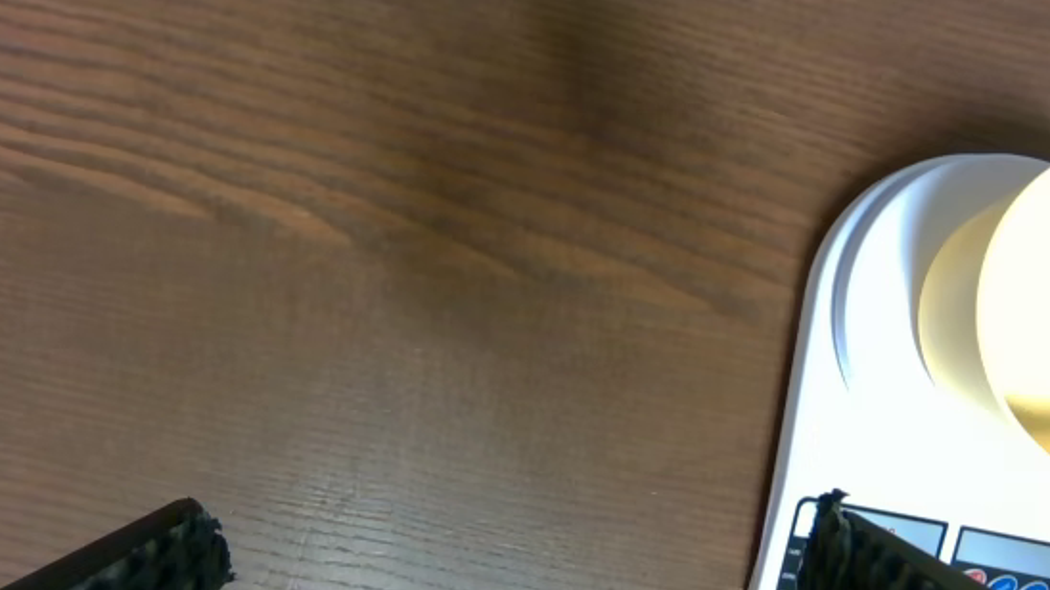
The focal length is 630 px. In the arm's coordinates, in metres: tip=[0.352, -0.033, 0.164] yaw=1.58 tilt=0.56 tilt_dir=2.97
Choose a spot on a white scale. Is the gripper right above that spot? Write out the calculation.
White scale: at (941, 476)
Going straight down, the gripper lands at: (472, 443)
Offset right in the image ~ 0.196 m
Offset up in the image ~ -0.012 m
Image right, in the arm's axes = (cos(yaw), sin(yaw)) = (cos(1.58), sin(1.58)) = (-0.009, 1.000)
Image up, in the arm's axes = (-sin(yaw), cos(yaw)) = (-1.000, -0.009)
Move = offset right * image right + offset up * image up = 0.196 * (-0.009, 1.000) + (-0.012) * (-1.000, -0.009) = (0.010, 0.196) m
Goal = tip + move = (0.352, -0.033) + (0.010, 0.196) = (0.362, 0.163) m
Distance to move = sqrt(0.010**2 + 0.196**2) = 0.196 m
Lined up (within 0.02 m)? 0.196 >= 0.02, so no
